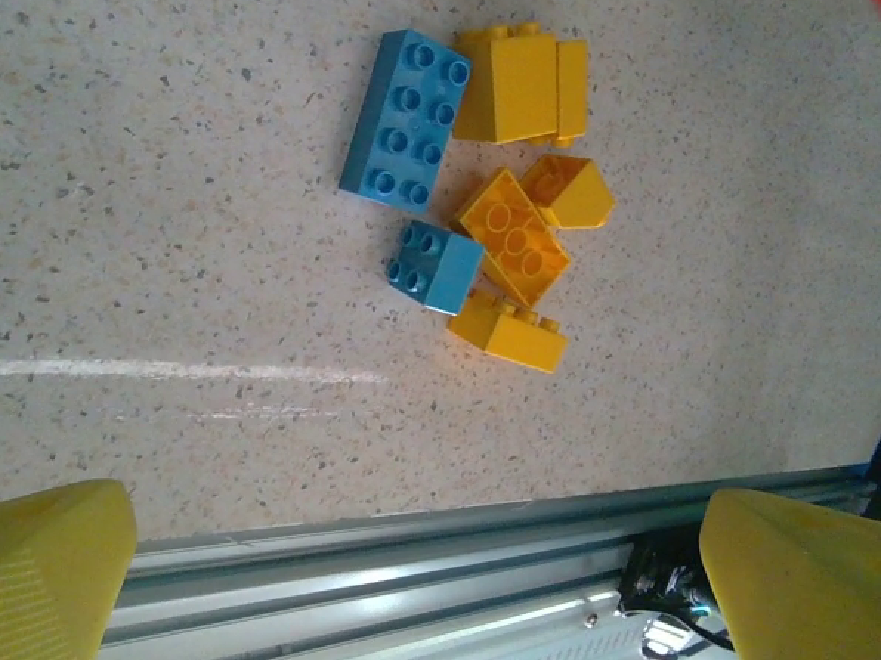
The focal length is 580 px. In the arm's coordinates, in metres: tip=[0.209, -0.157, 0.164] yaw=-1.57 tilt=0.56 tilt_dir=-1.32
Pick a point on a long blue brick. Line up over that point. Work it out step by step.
Long blue brick: at (408, 117)
Where the gripper would land: (207, 279)
Offset right in the picture ≈ 0.078 m
Offset up in the picture ≈ 0.058 m
Picture right, in the arm's axes = (cos(yaw), sin(yaw)) = (cos(-1.57), sin(-1.57)) = (0.001, -1.000)
Picture up, in the arm's axes = (-sin(yaw), cos(yaw)) = (1.000, 0.001)
Move = offset right * picture right + offset up * picture up = 0.078 * (0.001, -1.000) + 0.058 * (1.000, 0.001) = (0.058, -0.078) m
Goal = tip + move = (0.209, -0.157) + (0.058, -0.078) = (0.267, -0.235) m
Distance to move = sqrt(0.058^2 + (-0.078)^2) = 0.097 m
Lined up before moving (within 0.02 m)? 0.097 >= 0.02, so no
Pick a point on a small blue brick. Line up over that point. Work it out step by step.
Small blue brick: at (435, 266)
Where the gripper would land: (207, 279)
Offset right in the picture ≈ 0.083 m
Offset up in the picture ≈ 0.001 m
Picture right, in the arm's axes = (cos(yaw), sin(yaw)) = (cos(-1.57), sin(-1.57)) = (0.001, -1.000)
Picture up, in the arm's axes = (-sin(yaw), cos(yaw)) = (1.000, 0.001)
Move = offset right * picture right + offset up * picture up = 0.083 * (0.001, -1.000) + 0.001 * (1.000, 0.001) = (0.001, -0.083) m
Goal = tip + move = (0.209, -0.157) + (0.001, -0.083) = (0.210, -0.240) m
Distance to move = sqrt(0.001^2 + (-0.083)^2) = 0.083 m
Lined up before moving (within 0.02 m)? 0.083 >= 0.02, so no
